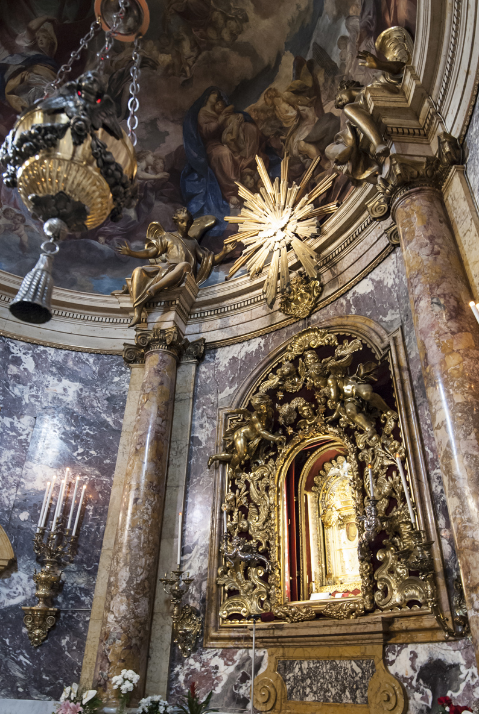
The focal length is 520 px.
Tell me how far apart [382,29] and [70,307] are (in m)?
6.56

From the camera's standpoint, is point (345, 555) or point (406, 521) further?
point (345, 555)

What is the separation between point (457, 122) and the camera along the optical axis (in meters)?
4.79

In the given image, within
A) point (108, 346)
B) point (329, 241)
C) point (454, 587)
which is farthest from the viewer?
point (108, 346)

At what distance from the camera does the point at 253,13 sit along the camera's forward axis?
31.7 feet

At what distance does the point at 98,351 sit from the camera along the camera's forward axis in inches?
356

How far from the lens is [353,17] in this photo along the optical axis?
7684 millimetres

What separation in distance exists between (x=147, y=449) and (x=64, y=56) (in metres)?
7.51

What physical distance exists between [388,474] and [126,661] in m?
3.69

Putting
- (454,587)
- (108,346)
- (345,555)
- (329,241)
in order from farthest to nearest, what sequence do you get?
1. (108,346)
2. (329,241)
3. (345,555)
4. (454,587)

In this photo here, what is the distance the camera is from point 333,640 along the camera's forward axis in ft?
17.1

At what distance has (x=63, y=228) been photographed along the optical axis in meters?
3.69

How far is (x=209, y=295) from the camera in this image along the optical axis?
9150 millimetres

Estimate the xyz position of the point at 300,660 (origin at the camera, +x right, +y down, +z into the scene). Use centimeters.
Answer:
(64, 319, 543)

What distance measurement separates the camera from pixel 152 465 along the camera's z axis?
719 centimetres

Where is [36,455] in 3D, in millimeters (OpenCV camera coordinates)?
(-3060, 1483, 7802)

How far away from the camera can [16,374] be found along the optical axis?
8.31 meters

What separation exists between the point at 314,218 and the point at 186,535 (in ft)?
16.4

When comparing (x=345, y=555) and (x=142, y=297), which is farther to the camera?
(x=142, y=297)

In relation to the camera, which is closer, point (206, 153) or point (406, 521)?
point (406, 521)

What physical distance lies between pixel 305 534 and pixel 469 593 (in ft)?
10.0

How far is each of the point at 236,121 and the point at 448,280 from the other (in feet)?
22.8

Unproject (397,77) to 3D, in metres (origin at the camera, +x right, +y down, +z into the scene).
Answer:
(1.74, -3.07, 5.68)
